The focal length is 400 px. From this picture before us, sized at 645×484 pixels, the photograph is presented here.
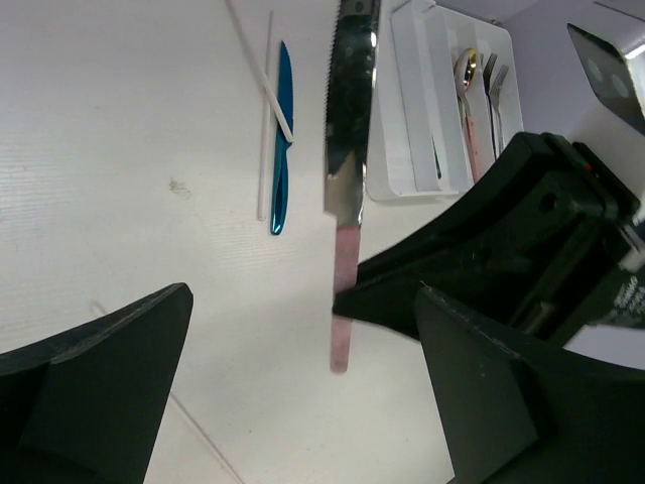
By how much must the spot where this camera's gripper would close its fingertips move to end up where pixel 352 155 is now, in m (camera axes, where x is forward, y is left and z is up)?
(0.014, -0.019, 0.055)

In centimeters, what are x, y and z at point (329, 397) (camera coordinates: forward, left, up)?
(44.3, -1.2, -16.8)

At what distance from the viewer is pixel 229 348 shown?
1.241 feet

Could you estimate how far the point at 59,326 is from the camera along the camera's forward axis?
0.299 meters

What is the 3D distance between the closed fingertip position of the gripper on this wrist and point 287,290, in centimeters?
27.3

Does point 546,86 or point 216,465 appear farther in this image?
point 546,86

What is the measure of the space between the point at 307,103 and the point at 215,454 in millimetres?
377

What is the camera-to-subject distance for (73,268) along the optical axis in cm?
30.7

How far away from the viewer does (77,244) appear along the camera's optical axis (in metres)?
0.309

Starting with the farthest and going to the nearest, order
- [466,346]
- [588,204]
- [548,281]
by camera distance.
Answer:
[548,281] > [588,204] > [466,346]

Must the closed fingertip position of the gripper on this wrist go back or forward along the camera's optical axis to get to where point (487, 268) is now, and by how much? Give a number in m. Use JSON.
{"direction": "forward", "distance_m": 0.022}

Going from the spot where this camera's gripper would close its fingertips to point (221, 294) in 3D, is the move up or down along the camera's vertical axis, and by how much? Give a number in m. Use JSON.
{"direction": "down", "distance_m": 0.028}

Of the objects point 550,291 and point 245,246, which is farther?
point 245,246

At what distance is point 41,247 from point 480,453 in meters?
0.324

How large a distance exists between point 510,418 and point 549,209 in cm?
10.2

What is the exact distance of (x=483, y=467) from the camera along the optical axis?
92 millimetres

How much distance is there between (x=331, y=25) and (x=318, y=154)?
0.166 meters

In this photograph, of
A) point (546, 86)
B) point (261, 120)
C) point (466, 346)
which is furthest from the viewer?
point (546, 86)

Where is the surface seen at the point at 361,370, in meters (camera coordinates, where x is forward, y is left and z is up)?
(0.474, -0.051, -0.147)

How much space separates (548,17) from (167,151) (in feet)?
2.282

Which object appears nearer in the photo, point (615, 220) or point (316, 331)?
point (615, 220)

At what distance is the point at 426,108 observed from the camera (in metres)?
0.553

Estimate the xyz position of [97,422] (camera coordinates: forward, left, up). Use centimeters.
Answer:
(8.8, 5.0, -4.0)

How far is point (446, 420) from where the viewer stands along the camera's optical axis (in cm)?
11.8

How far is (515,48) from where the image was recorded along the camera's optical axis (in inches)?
28.44

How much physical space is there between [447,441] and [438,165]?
1.690 feet

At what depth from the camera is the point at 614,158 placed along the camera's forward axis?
0.518 feet
